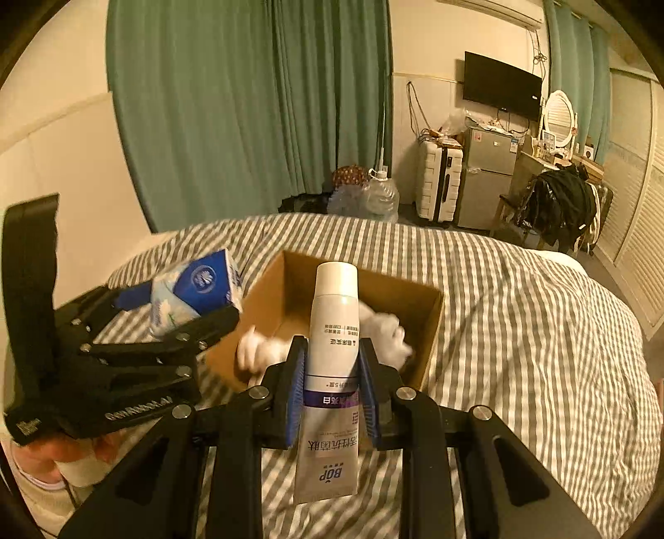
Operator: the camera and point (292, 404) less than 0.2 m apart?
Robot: Yes
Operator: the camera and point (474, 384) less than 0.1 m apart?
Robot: No
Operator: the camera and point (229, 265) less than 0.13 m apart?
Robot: No
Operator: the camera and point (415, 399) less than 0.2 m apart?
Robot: Yes
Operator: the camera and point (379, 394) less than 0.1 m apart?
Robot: Yes
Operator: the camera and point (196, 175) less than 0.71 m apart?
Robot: No
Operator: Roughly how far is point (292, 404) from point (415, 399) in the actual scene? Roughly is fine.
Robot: 0.04 m
